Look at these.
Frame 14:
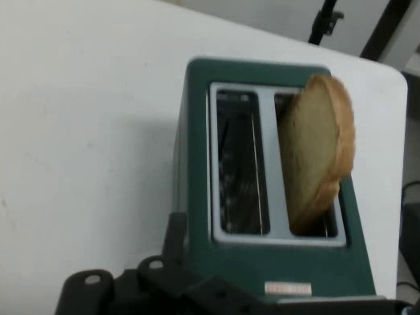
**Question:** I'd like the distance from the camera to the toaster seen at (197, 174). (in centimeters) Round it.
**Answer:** 35

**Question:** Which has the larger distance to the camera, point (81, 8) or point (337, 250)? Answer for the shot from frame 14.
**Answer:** point (81, 8)

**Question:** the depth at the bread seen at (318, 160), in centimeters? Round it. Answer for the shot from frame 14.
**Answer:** 35

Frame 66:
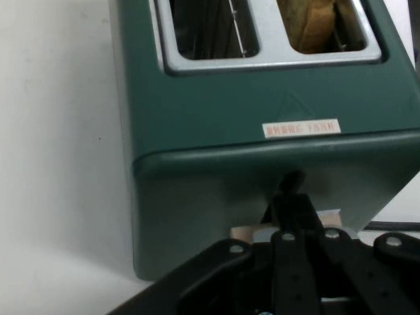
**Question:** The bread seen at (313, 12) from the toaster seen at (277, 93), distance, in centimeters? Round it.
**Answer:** 6

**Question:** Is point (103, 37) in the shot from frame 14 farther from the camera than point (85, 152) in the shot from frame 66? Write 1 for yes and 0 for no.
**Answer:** 1

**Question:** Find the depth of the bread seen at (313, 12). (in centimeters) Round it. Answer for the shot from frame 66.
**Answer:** 23

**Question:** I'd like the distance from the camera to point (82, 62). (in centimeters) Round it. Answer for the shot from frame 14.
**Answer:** 61

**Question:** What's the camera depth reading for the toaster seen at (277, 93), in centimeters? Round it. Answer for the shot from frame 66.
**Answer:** 19

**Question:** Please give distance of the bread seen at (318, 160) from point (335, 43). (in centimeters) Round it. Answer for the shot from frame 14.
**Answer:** 93

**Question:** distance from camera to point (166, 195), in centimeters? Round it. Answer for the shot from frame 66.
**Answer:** 19

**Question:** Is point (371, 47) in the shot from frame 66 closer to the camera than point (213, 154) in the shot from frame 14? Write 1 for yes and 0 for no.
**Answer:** 1

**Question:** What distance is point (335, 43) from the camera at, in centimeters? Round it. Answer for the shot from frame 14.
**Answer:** 121

